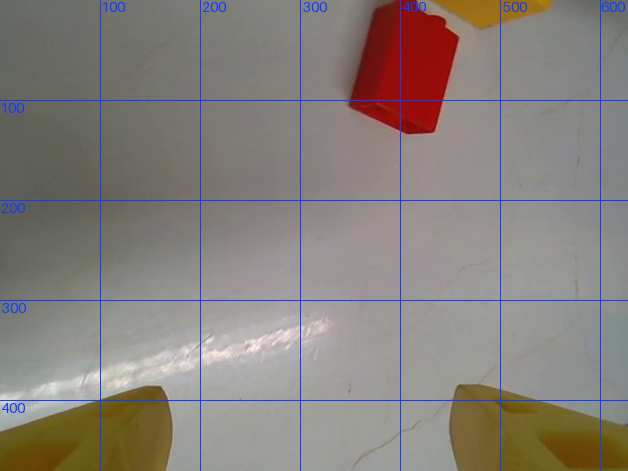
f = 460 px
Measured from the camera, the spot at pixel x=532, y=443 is 0.067 m away.
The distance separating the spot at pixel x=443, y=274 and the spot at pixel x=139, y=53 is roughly 0.154 m.
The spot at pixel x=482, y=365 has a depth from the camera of 0.237 m.
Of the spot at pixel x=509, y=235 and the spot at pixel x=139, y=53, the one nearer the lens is the spot at pixel x=139, y=53.
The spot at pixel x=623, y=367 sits 0.323 m from the camera.
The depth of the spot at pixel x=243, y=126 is 0.150 m.
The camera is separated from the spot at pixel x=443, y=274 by 0.211 m.
